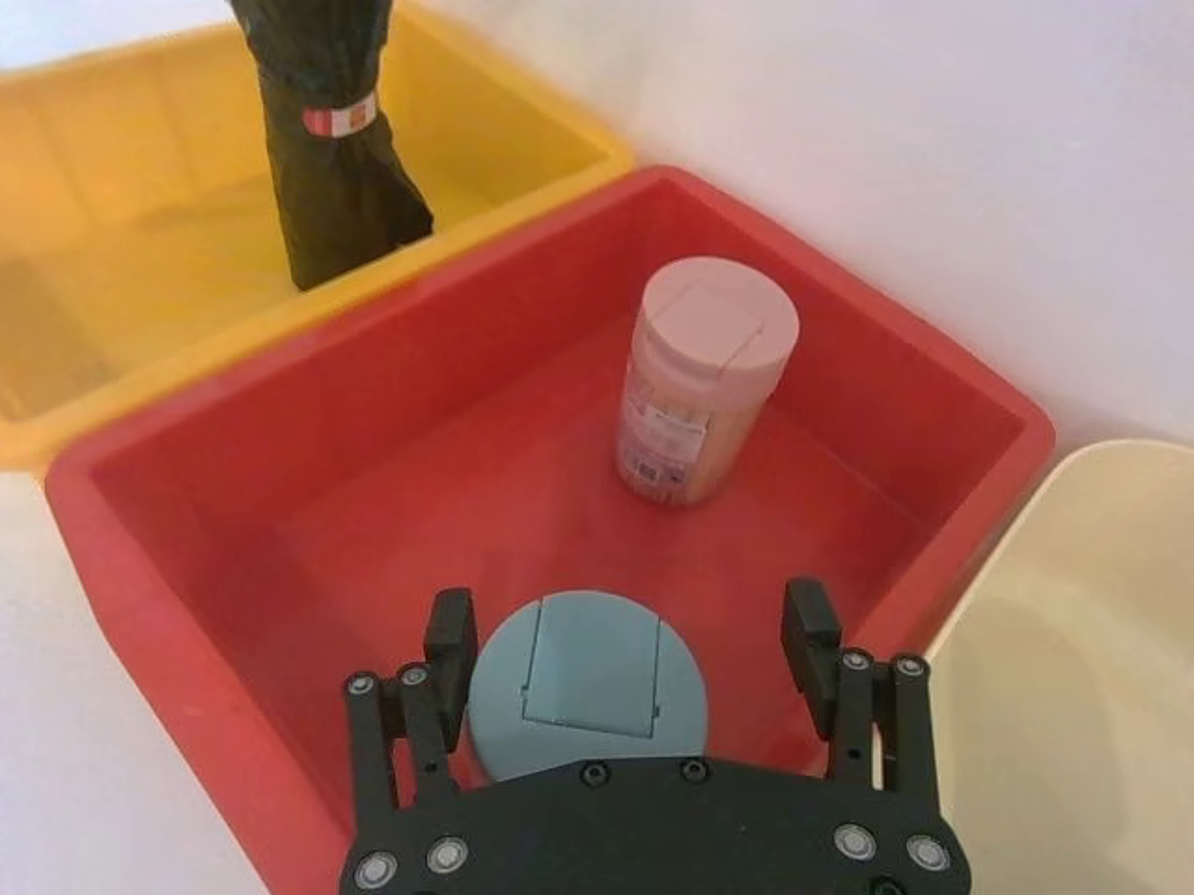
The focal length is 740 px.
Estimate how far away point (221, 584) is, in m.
0.237
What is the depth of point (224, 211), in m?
0.337
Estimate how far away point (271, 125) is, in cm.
25.7
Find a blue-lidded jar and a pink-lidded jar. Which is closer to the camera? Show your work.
Blue-lidded jar: at (586, 683), depth ≈ 15.0 cm
Pink-lidded jar: at (700, 381), depth ≈ 21.8 cm
Depths: 15.0 < 21.8
Closer to the camera: blue-lidded jar
